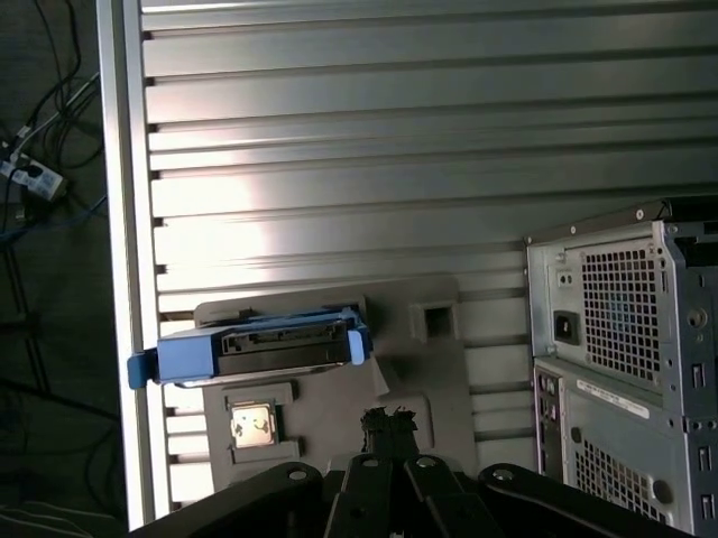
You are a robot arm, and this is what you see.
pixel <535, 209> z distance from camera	376 millimetres.
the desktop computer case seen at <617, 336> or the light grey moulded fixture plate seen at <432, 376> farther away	The light grey moulded fixture plate.
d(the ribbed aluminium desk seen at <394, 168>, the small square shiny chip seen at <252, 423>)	237 millimetres.
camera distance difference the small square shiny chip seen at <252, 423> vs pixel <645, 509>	118 millimetres.
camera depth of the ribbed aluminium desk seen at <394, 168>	375 millimetres.
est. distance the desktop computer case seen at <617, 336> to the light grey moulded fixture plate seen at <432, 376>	145 millimetres.
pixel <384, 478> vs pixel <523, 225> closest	Pixel <384, 478>.
